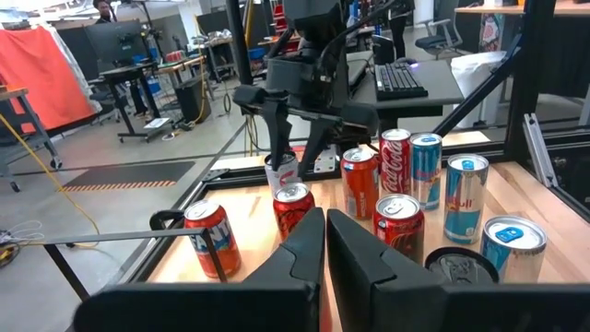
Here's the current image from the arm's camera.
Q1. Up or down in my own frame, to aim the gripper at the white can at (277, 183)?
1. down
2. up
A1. 1

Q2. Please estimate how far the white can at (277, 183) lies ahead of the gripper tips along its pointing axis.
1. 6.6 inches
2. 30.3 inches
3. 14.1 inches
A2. 3

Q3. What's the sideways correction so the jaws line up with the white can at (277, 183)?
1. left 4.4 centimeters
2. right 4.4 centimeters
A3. 1

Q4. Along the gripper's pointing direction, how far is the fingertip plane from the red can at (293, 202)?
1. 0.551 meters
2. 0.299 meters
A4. 2

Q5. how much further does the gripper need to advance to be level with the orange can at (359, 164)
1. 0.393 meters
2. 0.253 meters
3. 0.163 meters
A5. 1

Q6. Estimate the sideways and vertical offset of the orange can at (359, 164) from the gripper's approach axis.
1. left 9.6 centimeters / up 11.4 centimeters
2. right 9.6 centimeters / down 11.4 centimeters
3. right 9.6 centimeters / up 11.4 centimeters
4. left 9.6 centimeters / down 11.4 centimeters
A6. 2

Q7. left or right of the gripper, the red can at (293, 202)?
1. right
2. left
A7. 2

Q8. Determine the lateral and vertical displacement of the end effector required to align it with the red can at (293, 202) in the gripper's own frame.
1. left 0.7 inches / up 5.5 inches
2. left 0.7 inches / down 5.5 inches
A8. 2

